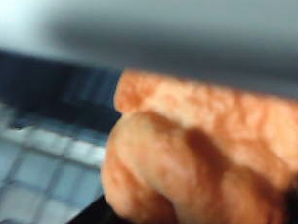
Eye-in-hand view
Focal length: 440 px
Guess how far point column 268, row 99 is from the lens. 9.9 centimeters
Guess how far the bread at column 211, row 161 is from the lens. 9.9 centimeters
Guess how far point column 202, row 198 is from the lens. 9.5 centimeters
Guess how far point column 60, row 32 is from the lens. 9.9 centimeters
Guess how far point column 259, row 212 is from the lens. 8.9 centimeters
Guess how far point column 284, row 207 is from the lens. 9.8 centimeters
